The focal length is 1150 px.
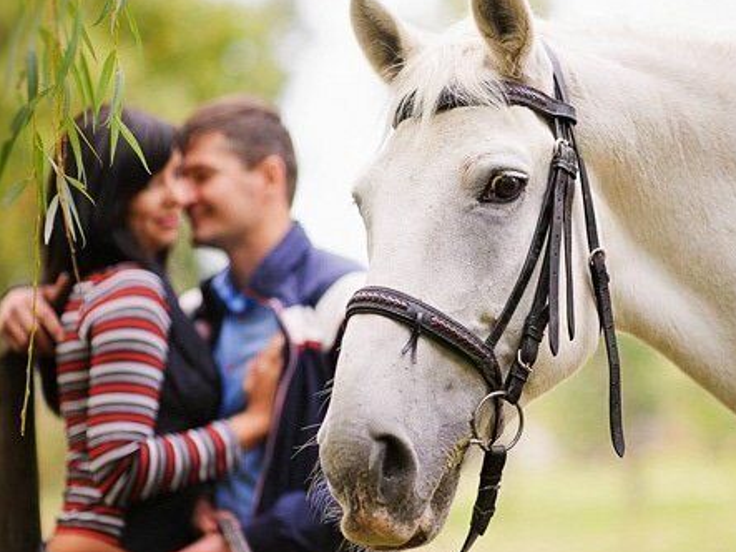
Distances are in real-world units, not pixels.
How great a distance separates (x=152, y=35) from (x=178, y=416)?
32.2 ft

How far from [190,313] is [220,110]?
73 cm

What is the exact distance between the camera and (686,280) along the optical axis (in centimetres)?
287

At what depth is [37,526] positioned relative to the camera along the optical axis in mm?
3751

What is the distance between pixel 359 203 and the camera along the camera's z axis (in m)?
2.79

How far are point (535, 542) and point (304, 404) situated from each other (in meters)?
22.1

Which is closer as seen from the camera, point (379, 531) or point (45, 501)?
point (379, 531)

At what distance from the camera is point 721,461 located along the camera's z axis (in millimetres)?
31317

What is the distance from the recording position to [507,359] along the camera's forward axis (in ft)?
8.59

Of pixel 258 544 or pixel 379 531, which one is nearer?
pixel 379 531

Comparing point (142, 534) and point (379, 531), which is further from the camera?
point (142, 534)

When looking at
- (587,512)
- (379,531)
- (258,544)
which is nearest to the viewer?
(379,531)

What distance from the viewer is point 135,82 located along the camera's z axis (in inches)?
449

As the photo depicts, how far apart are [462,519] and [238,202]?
396 inches

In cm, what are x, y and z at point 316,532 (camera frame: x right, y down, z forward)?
(-15, 77, 343)

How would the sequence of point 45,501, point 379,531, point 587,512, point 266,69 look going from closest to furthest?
point 379,531 < point 45,501 < point 266,69 < point 587,512

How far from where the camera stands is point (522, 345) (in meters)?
2.62

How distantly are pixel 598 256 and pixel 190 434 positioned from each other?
136cm

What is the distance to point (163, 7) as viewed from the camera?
12510 mm

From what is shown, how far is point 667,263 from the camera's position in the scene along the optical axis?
2.89 meters

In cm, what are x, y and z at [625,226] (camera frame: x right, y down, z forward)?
(66, -13, 290)

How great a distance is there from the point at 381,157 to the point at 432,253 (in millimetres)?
337

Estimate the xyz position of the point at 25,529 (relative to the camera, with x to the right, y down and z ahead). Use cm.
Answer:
(-108, 80, 371)
